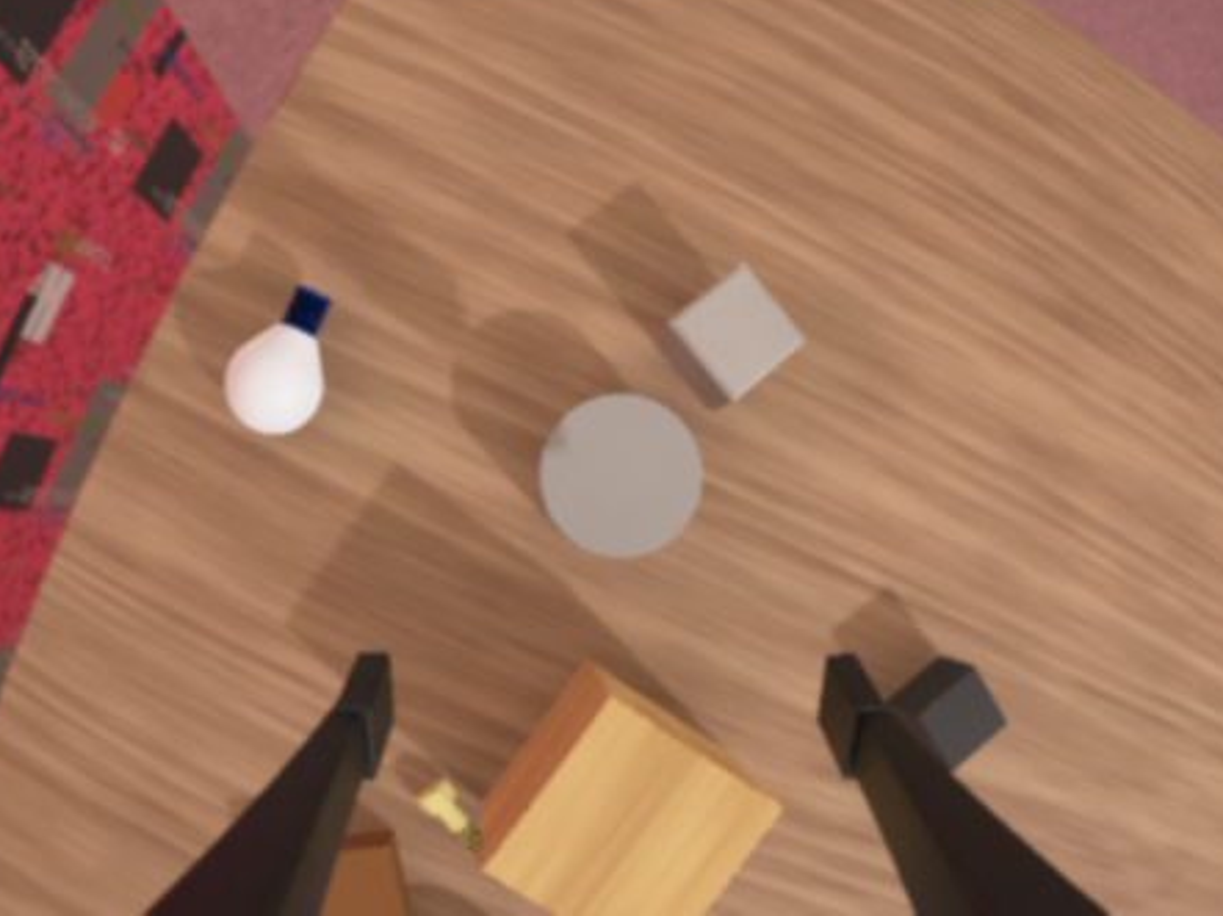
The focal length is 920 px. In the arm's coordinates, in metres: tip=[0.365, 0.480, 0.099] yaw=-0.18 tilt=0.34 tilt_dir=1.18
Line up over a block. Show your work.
Block: at (369, 878)
Spot straight below the gripper: (574, 639)
Offset right in the image: about -0.057 m
Offset up in the image: about -0.069 m
Image right, in the arm's axes = (cos(yaw), sin(yaw)) = (cos(-0.18), sin(-0.18)) = (0.984, -0.179)
Image up, in the arm's axes = (-sin(yaw), cos(yaw)) = (0.179, 0.984)
Move = offset right * image right + offset up * image up = -0.057 * (0.984, -0.179) + (-0.069) * (0.179, 0.984) = (-0.068, -0.058) m
Goal = tip + move = (0.365, 0.480) + (-0.068, -0.058) = (0.297, 0.422) m
Length of the move = sqrt((-0.068)^2 + (-0.058)^2) = 0.089 m
Lined up before moving (within 0.02 m)? 0.089 >= 0.02, so no
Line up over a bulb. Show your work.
Bulb: at (280, 369)
Spot straight below the gripper: (574, 639)
Offset right in the image: about -0.080 m
Offset up in the image: about 0.071 m
Image right, in the arm's axes = (cos(yaw), sin(yaw)) = (cos(-0.18), sin(-0.18)) = (0.984, -0.179)
Image up, in the arm's axes = (-sin(yaw), cos(yaw)) = (0.179, 0.984)
Move = offset right * image right + offset up * image up = -0.080 * (0.984, -0.179) + 0.071 * (0.179, 0.984) = (-0.066, 0.084) m
Goal = tip + move = (0.365, 0.480) + (-0.066, 0.084) = (0.299, 0.564) m
Length of the move = sqrt((-0.066)^2 + 0.084^2) = 0.107 m
Lined up before moving (within 0.02 m)? 0.107 >= 0.02, so no
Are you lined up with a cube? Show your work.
Cube: at (621, 809)
Spot straight below the gripper: (574, 639)
Offset right in the image: about 0.007 m
Offset up in the image: about -0.034 m
Image right, in the arm's axes = (cos(yaw), sin(yaw)) = (cos(-0.18), sin(-0.18)) = (0.984, -0.179)
Image up, in the arm's axes = (-sin(yaw), cos(yaw)) = (0.179, 0.984)
Move = offset right * image right + offset up * image up = 0.007 * (0.984, -0.179) + (-0.034) * (0.179, 0.984) = (0.001, -0.035) m
Goal = tip + move = (0.365, 0.480) + (0.001, -0.035) = (0.366, 0.445) m
Length of the move = sqrt(0.001^2 + (-0.035)^2) = 0.035 m
Lined up (within 0.02 m)? 0.035 >= 0.02, so no
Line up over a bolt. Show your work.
Bolt: at (449, 814)
Spot straight below the gripper: (574, 639)
Offset right in the image: about -0.034 m
Offset up in the image: about -0.051 m
Image right, in the arm's axes = (cos(yaw), sin(yaw)) = (cos(-0.18), sin(-0.18)) = (0.984, -0.179)
Image up, in the arm's axes = (-sin(yaw), cos(yaw)) = (0.179, 0.984)
Move = offset right * image right + offset up * image up = -0.034 * (0.984, -0.179) + (-0.051) * (0.179, 0.984) = (-0.043, -0.044) m
Goal = tip + move = (0.365, 0.480) + (-0.043, -0.044) = (0.322, 0.436) m
Length of the move = sqrt((-0.043)^2 + (-0.044)^2) = 0.062 m
Lined up before moving (within 0.02 m)? 0.062 >= 0.02, so no
